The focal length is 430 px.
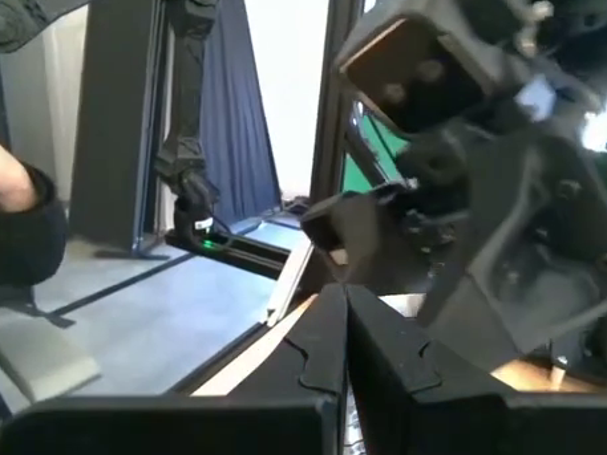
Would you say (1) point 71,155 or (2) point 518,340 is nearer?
(2) point 518,340

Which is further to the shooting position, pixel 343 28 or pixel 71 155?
pixel 71 155

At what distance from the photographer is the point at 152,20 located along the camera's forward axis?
230.6 centimetres

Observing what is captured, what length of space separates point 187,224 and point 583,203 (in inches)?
25.52

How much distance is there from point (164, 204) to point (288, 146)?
3.659 ft

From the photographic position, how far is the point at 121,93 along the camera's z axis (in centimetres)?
247.7

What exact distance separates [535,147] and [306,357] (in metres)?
0.09

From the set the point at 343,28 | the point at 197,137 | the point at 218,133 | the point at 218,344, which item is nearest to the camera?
the point at 343,28

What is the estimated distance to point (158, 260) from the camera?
266.5 centimetres

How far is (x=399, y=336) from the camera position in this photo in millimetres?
75

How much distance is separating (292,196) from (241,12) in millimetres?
1447

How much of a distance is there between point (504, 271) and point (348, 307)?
0.06 m

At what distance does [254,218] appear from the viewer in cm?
337.8

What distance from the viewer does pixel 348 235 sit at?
18.0 cm

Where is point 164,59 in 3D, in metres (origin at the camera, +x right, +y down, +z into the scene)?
(-0.789, -0.955, 2.437)

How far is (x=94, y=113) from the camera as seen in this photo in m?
2.58

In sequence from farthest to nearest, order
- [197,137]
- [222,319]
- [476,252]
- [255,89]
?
1. [255,89]
2. [222,319]
3. [197,137]
4. [476,252]

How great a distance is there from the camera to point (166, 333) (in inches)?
76.03

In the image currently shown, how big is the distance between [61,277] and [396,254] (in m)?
2.57

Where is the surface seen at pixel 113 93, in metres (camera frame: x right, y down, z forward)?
(-1.100, -0.777, 2.496)

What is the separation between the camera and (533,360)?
484 millimetres

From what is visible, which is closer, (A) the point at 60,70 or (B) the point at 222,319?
(B) the point at 222,319

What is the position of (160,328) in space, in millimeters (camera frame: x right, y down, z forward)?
(-654, 461, 1972)
